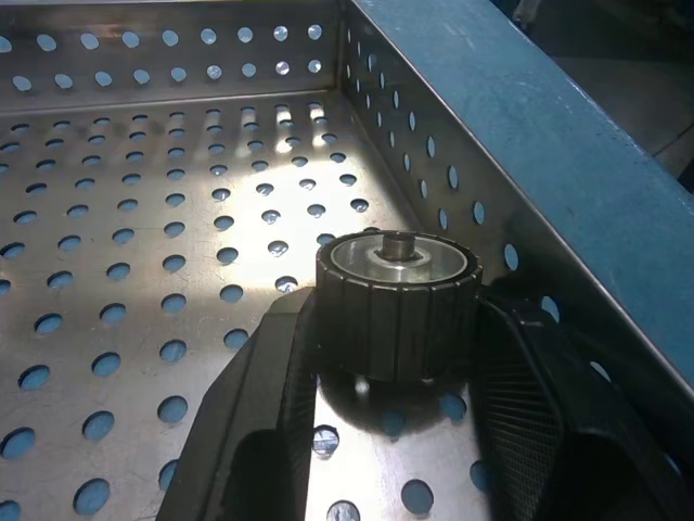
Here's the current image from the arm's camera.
Operator: I'm about to grab the metal rollers near (397,302). How wide is it? Roughly is fine.
Robot: approximately 0.04 metres
